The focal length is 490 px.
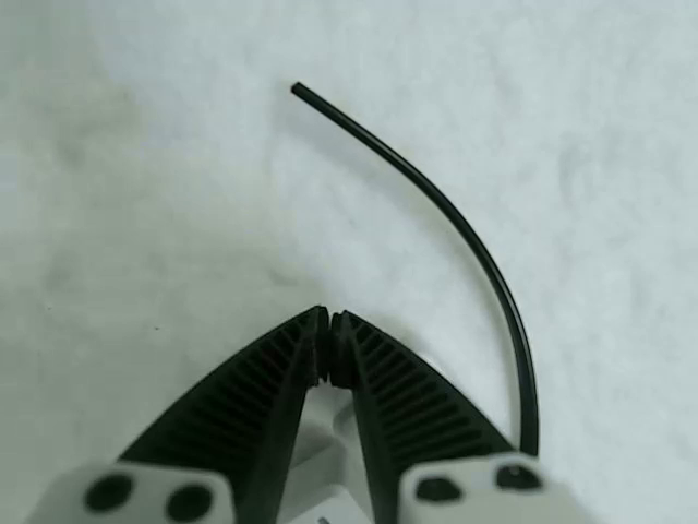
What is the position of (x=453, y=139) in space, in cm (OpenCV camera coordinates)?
(2.5, -3.3, 13.3)

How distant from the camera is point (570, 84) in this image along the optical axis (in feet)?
0.426

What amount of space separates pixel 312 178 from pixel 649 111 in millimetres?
91

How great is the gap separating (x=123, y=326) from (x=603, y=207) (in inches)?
5.39

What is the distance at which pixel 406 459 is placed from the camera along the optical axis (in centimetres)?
8.5

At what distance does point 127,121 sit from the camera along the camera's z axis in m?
0.136

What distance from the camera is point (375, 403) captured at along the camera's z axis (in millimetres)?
99

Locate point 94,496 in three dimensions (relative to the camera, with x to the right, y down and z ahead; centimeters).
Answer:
(-3.7, 3.3, 6.9)

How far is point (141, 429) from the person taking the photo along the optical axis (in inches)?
5.64

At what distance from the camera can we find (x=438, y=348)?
0.138 m

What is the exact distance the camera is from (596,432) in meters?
0.138

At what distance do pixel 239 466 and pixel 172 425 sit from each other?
0.055ft

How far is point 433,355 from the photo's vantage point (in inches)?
5.42

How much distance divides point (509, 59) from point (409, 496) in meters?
0.110

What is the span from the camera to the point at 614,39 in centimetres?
12.8

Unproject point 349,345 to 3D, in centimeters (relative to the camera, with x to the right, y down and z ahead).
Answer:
(-0.2, 2.0, 11.9)

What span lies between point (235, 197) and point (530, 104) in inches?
3.29

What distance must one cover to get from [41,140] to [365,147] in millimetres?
90
